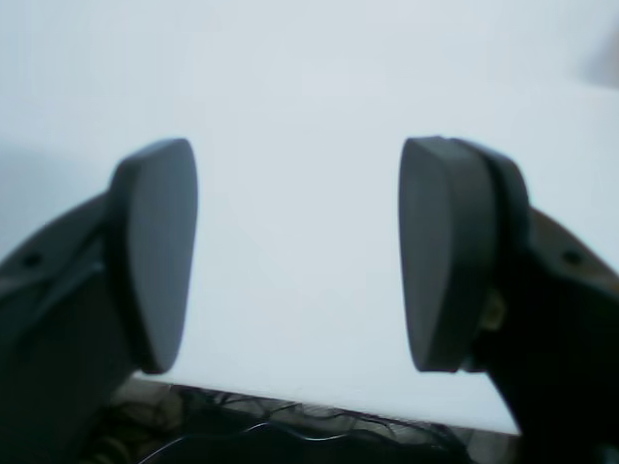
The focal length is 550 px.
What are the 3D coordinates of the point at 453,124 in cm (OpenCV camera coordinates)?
(5.2, -3.9, 19.5)

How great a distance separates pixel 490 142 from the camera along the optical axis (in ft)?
0.64

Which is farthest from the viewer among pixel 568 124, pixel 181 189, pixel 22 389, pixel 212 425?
pixel 212 425

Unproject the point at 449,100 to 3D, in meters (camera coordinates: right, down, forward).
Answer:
(0.051, -0.048, 0.195)

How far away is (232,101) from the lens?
0.20 metres

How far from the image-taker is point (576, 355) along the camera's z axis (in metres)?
0.07

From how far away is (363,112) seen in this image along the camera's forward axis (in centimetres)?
19.8

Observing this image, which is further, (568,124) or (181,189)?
(568,124)

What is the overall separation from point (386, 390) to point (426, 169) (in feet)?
0.40

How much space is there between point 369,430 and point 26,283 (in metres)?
0.95

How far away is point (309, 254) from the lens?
19.9 centimetres

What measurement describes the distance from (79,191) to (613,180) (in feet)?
0.64

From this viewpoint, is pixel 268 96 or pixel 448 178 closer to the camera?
pixel 448 178

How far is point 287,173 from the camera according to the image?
20.0 centimetres

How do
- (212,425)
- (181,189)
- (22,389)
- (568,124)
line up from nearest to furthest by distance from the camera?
(22,389) < (181,189) < (568,124) < (212,425)

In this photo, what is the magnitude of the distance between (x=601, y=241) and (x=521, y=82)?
63 mm

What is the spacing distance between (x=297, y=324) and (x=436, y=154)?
0.12 metres

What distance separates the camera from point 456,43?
0.19 m

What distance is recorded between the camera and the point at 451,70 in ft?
0.64

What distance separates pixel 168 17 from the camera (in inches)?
7.98

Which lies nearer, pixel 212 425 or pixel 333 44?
pixel 333 44

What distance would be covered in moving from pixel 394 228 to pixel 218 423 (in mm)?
800

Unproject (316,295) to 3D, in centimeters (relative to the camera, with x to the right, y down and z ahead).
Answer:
(0.3, 2.3, 19.9)
